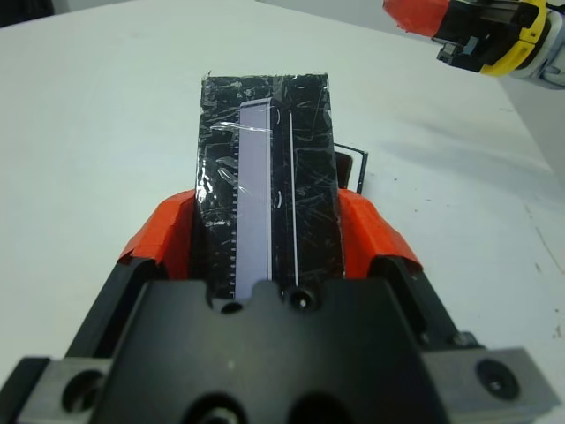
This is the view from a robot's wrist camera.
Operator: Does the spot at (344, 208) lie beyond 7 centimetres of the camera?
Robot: yes
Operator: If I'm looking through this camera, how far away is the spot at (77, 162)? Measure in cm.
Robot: Approximately 21.0 centimetres.
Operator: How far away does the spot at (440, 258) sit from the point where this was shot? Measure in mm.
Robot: Estimated at 183 millimetres.
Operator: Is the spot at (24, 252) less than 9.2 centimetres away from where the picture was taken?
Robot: no
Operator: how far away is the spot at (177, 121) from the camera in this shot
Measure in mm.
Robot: 265 millimetres.
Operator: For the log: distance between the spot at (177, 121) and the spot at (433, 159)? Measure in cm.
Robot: roughly 26.3 centimetres
